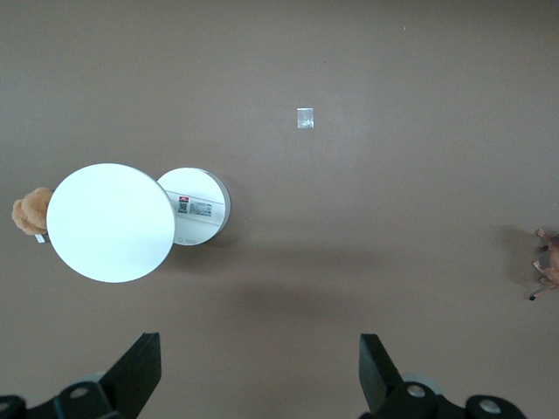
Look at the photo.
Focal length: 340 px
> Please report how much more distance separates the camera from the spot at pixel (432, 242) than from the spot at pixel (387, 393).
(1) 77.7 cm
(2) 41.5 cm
2
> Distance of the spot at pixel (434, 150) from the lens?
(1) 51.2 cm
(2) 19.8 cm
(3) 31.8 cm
1
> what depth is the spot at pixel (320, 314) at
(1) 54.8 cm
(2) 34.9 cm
1
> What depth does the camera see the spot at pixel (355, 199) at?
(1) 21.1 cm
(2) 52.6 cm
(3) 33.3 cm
2
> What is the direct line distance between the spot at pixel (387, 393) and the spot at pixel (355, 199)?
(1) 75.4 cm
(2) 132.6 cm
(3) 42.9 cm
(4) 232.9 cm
3
